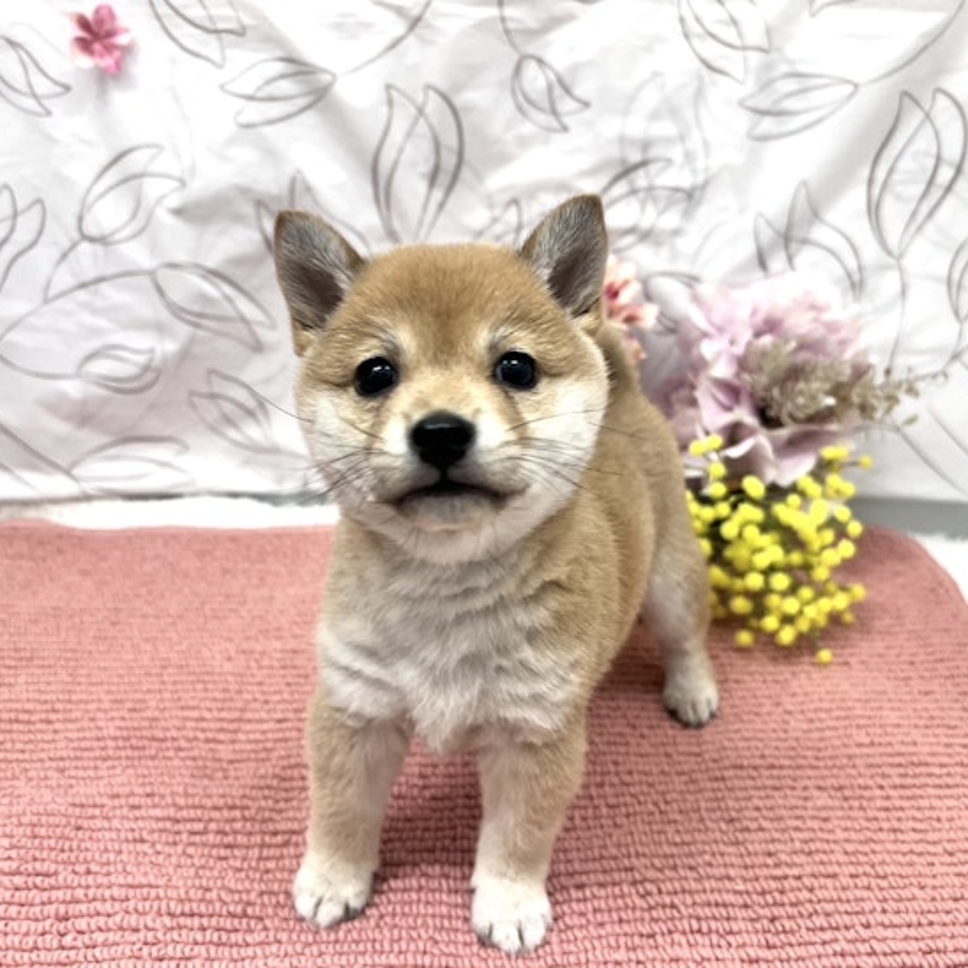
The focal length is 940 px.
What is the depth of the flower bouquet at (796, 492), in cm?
57.0
